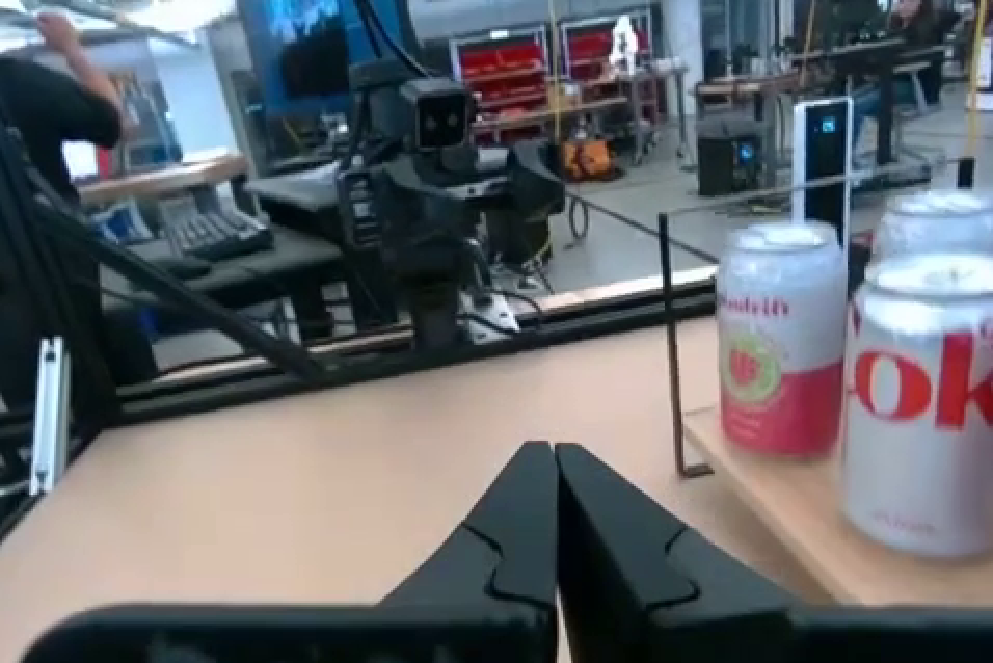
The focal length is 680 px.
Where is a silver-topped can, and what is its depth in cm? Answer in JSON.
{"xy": [942, 219], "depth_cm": 36.3}
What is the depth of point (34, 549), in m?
0.516
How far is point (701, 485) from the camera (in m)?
0.453
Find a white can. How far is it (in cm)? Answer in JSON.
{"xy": [946, 304], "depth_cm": 25.4}
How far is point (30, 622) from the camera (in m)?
0.429
